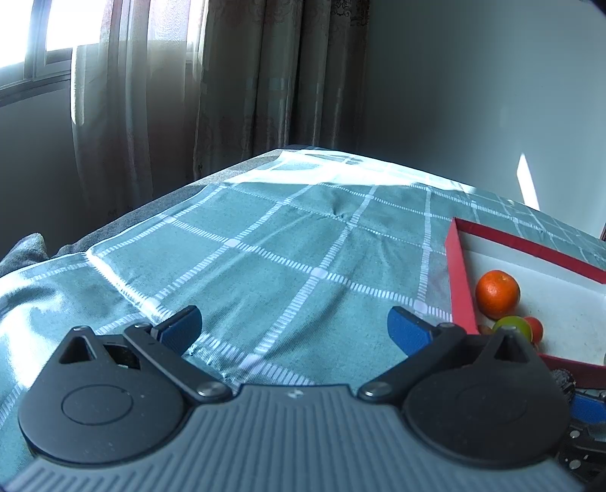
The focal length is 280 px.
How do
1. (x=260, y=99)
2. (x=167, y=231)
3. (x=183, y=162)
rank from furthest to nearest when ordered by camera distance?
(x=260, y=99) > (x=183, y=162) > (x=167, y=231)

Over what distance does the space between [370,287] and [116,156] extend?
65.4 cm

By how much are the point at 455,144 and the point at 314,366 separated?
1.154 meters

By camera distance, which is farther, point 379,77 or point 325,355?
point 379,77

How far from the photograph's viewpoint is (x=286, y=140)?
0.904m

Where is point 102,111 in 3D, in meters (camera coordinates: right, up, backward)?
(-0.459, 0.306, -0.502)

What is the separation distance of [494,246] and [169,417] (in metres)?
0.349

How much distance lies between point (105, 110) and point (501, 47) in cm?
135.7

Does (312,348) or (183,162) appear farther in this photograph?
(183,162)

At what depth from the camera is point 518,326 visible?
0.469ft

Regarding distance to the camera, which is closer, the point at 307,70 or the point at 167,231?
the point at 167,231

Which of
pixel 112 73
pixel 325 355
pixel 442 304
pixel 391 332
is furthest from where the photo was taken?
pixel 112 73

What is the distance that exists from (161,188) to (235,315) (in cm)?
62.9

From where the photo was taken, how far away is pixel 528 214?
453 mm

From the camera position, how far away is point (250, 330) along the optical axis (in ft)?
0.576

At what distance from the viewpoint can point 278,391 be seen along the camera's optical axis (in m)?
0.060

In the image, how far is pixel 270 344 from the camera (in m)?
0.166

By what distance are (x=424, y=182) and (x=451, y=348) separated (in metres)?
0.505

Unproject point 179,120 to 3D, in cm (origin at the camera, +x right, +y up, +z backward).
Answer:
(-30.9, 32.0, -66.4)

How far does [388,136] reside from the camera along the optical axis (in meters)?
1.168

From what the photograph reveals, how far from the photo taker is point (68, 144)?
480 mm

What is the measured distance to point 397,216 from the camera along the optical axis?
0.353 m

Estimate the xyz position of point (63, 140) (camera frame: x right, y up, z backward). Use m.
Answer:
(-0.549, 0.234, -0.466)
